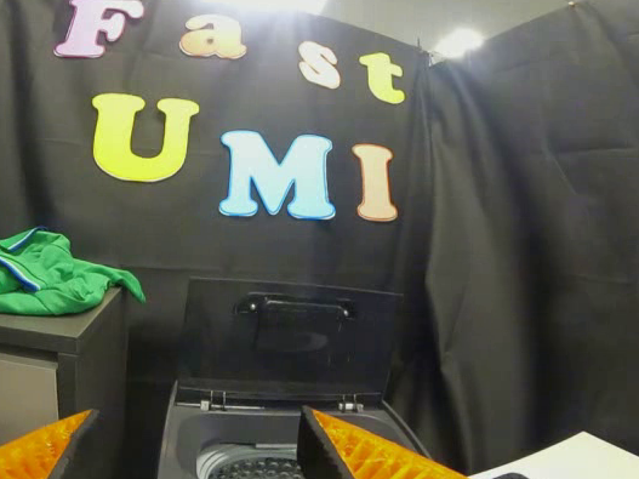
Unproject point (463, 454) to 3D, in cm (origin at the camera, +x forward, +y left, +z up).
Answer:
(95.9, -47.9, -69.0)

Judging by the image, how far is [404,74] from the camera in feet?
5.04

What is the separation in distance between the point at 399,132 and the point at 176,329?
1123 mm

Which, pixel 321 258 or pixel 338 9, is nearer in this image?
pixel 321 258

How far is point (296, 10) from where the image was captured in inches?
53.45

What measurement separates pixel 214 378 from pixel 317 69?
4.079ft

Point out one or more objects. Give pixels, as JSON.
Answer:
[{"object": "white sheet", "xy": [583, 469]}]

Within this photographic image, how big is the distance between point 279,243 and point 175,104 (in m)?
0.59

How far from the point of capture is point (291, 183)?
123.6 centimetres

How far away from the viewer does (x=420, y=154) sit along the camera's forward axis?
4.820 feet

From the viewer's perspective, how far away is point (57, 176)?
3.053 feet

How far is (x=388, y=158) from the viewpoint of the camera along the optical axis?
141.1cm

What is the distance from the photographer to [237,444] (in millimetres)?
559

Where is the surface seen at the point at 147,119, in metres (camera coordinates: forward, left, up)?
(1.078, 0.500, 0.432)

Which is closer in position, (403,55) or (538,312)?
(538,312)

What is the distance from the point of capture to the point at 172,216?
1.09 meters

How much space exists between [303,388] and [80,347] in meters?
0.46

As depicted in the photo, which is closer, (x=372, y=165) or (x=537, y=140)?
(x=537, y=140)
